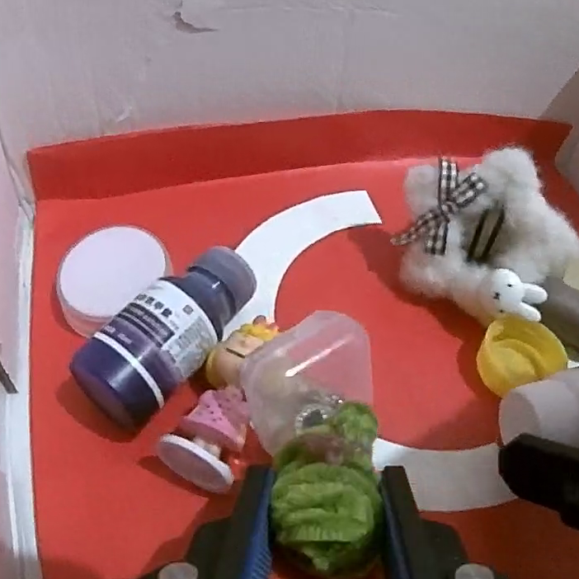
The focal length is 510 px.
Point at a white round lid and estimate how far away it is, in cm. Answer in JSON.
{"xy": [112, 279], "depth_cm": 14.7}
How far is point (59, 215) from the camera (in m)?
0.173
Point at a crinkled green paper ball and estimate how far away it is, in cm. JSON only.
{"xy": [329, 507], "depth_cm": 10.0}
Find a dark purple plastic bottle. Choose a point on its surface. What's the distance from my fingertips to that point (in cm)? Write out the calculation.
Where the fingertips would meet: at (324, 484), depth: about 13.1 cm
Dark purple plastic bottle: at (160, 342), depth: about 12.3 cm
Ahead = object depth - fingertip depth = 12.3 - 13.1 = -0.8 cm
Right of the fingertips: about -4.1 cm
Down from the fingertips: about -3.7 cm
Distance = sqrt(ahead^2 + right^2 + down^2) = sqrt((-0.8)^2 + (-4.1)^2 + (-3.7)^2) = 5.6 cm
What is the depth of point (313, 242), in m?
0.186
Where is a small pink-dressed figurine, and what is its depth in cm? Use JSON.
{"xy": [214, 429], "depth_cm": 11.9}
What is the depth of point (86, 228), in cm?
17.3
